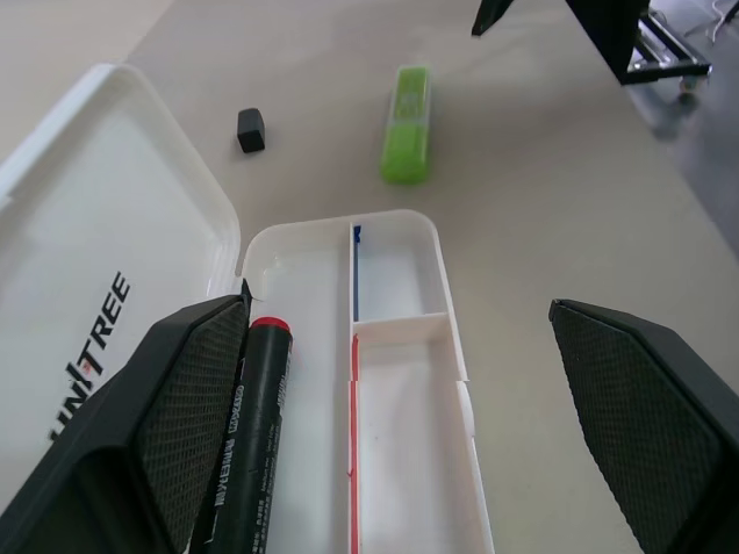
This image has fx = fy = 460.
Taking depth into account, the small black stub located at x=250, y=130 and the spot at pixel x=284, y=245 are 9.3 cm apart.
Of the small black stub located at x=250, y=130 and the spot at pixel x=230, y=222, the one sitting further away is the small black stub located at x=250, y=130.
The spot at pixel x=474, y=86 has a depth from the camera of 27.1 cm.
